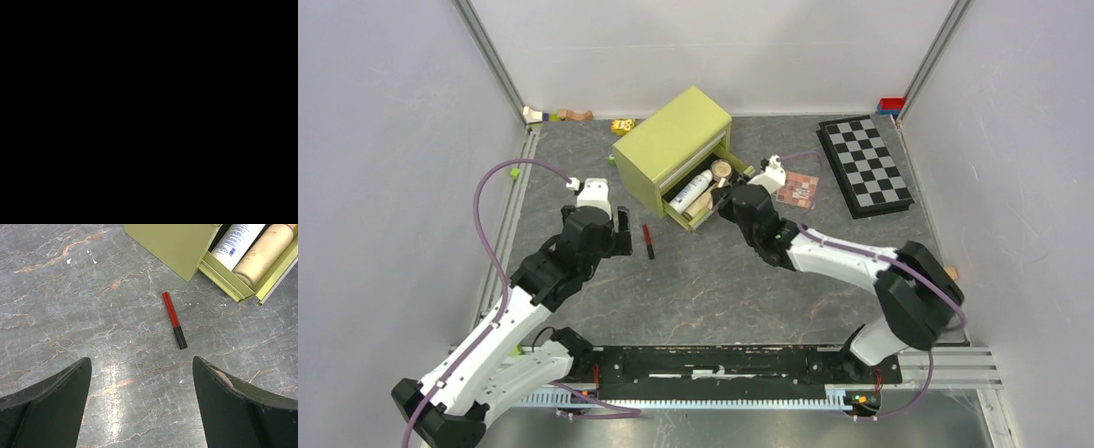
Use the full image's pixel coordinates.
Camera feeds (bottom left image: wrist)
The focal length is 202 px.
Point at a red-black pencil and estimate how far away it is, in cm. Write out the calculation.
Position in the image: (174, 321)
Endpoints: (164, 291), (183, 348)
Size in the image = sqrt((183 - 164)^2 + (348 - 291)^2) = 60 px
Real size ≈ 10.0 cm
Distance from the camera = focal length * real size / size in the image = 202 * 10.0 / 60 = 33.7 cm
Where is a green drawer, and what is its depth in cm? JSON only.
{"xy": [227, 279], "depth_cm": 30.6}
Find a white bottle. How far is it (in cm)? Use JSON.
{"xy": [238, 244], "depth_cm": 29.7}
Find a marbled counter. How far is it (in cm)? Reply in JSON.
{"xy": [36, 317], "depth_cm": 34.8}
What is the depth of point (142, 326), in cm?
34.4
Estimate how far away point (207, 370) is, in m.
0.115
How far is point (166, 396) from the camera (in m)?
0.329
